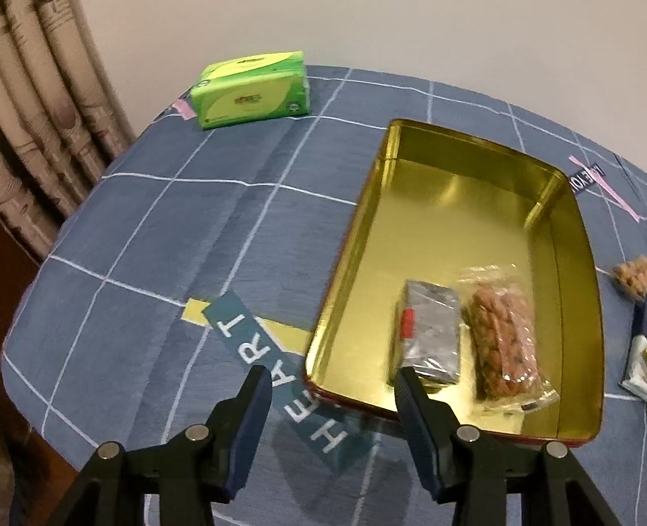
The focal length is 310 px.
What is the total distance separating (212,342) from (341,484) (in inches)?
4.71

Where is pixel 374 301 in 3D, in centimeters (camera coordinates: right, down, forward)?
(3.4, 2.6, 20.5)

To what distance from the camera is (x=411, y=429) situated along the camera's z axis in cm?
8.3

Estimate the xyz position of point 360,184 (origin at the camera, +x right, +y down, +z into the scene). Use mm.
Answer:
(32, -70, 268)

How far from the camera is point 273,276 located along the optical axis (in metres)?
0.218

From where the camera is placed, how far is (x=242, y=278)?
21.7cm

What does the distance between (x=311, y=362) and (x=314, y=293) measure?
0.076 metres

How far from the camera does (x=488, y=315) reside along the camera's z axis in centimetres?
17.5

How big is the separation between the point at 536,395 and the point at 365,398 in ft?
0.360

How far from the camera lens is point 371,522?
0.127m

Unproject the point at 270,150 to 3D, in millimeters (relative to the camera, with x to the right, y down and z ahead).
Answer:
(-54, -115, 302)

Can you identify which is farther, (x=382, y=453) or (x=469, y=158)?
(x=469, y=158)

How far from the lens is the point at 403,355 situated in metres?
0.158

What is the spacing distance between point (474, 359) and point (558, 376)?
7.3 cm

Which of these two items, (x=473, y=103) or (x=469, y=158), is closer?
(x=469, y=158)

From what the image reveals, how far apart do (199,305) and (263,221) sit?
3.30 inches

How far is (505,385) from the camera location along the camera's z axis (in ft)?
0.491

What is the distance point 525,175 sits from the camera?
240mm

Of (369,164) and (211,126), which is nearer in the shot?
(369,164)

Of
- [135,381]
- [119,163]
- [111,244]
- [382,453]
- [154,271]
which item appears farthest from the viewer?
[119,163]

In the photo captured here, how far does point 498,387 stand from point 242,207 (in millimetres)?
234

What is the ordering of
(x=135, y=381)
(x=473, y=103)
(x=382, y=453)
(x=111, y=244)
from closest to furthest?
(x=382, y=453)
(x=135, y=381)
(x=111, y=244)
(x=473, y=103)

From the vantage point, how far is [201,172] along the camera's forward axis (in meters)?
0.293
